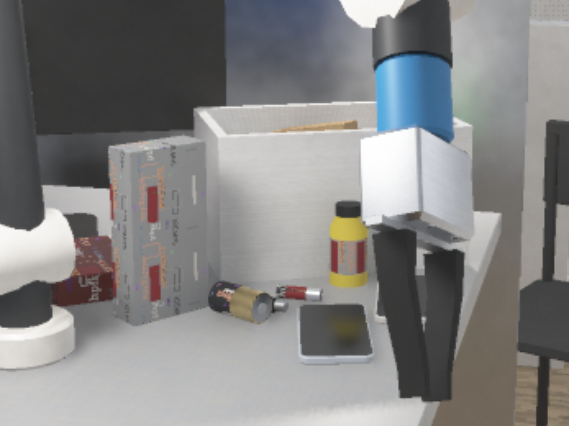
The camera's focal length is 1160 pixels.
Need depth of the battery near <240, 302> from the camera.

about 1.19 m

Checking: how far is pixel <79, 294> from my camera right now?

about 1.26 m

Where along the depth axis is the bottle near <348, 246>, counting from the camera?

about 1.30 m

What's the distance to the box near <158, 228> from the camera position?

about 1.19 m

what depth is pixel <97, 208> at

about 1.66 m

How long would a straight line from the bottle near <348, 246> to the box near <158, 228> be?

about 0.23 m

